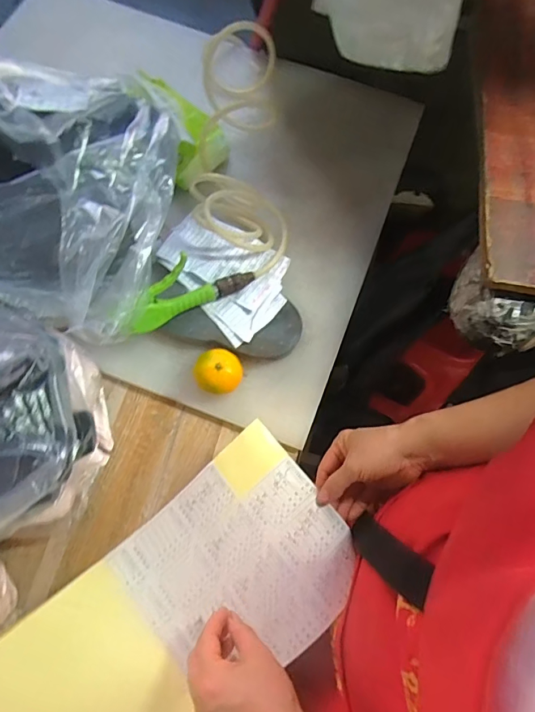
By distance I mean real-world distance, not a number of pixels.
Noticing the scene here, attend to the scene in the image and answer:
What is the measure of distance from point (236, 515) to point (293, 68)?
26.24 inches

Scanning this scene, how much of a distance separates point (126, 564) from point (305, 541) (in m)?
0.204

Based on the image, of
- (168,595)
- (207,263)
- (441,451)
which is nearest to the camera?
(441,451)

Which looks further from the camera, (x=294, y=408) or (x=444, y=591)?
(x=294, y=408)

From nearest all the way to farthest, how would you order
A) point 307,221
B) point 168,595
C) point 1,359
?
point 1,359 < point 168,595 < point 307,221

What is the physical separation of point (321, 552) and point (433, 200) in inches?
32.84

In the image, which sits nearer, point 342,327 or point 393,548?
point 393,548

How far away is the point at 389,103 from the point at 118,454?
669mm

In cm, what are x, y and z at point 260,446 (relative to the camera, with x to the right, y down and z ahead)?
(-0.7, 9.7, 48.1)

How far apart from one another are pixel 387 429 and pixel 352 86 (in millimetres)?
584

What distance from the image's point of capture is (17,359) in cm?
32.6

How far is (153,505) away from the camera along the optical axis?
0.522m

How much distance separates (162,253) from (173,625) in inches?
17.02

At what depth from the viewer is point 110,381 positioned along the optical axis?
56.5 cm

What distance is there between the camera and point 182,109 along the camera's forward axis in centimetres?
61.0

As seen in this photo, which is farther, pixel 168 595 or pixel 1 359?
pixel 168 595

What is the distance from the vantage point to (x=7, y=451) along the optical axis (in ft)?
0.995

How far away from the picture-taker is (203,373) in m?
0.517

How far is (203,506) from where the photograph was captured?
0.490 m

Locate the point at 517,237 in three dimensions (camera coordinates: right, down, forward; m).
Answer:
(0.233, -0.110, 0.418)

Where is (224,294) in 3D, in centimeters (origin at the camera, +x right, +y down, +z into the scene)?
(-5.3, -7.8, 56.2)

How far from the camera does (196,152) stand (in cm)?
59.6

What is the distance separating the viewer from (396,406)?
111.4cm
